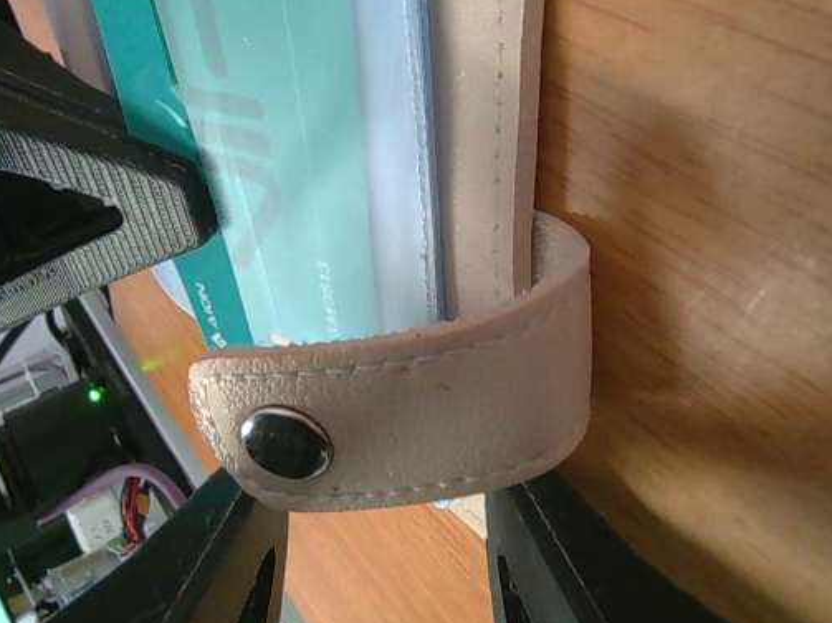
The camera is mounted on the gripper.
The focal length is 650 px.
Operator: Depth to the round metal snap @ column 285, row 442, please.
[a] 4.4 cm
[b] 6.8 cm
Robot: b
Operator: Is the cream-beige rectangular card holder @ column 462, row 405 nearer to the camera than the teal credit card @ column 248, row 25, or the other way round?
[a] the teal credit card
[b] the cream-beige rectangular card holder
Robot: b
Operator: gripper aperture needed for the round metal snap @ column 285, row 442, in cm?
Robot: 1.0 cm
Operator: Distance from the cream-beige rectangular card holder @ column 462, row 405 to the teal credit card @ column 248, row 25?
[a] 3.8 cm
[b] 6.2 cm
Robot: b
